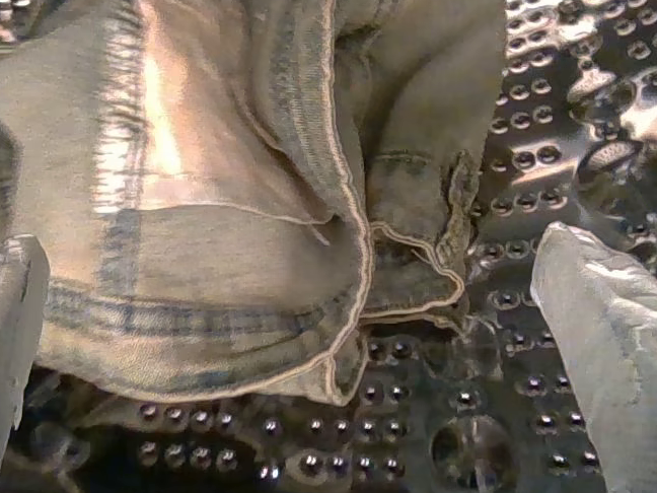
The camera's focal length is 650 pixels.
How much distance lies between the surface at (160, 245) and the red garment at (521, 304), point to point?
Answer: I can't tell, because I don't see any red garment.
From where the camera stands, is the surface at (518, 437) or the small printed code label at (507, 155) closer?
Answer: There isn't a small printed code label in this view.
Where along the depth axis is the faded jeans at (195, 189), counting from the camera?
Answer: ~182 mm
